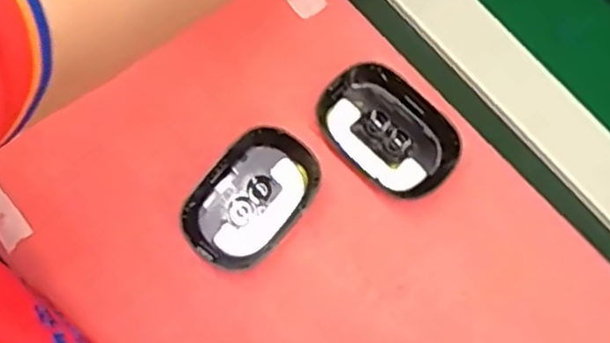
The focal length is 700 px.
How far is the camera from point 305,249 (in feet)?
1.38

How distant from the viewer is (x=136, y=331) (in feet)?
1.34

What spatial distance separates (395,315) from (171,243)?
0.14 meters

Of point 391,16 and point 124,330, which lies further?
point 391,16

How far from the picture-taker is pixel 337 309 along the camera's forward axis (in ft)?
1.36

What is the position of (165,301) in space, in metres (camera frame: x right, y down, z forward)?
(-0.084, 0.078, 0.413)

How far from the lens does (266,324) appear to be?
41.2 cm

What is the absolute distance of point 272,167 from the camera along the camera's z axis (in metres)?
0.43

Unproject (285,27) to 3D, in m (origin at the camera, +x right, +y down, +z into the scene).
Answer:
(-0.013, -0.091, 0.443)

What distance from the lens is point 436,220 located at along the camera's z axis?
42.1cm

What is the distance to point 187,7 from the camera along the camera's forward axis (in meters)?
0.33

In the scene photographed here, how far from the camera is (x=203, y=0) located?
1.093 ft

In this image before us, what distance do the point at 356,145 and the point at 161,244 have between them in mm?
133

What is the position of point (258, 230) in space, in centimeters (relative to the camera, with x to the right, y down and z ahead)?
(-2.8, 3.6, 41.9)

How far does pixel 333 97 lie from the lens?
16.87 inches

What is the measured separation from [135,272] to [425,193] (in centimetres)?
18.1

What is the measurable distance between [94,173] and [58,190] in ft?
0.08

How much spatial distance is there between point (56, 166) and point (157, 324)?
115mm
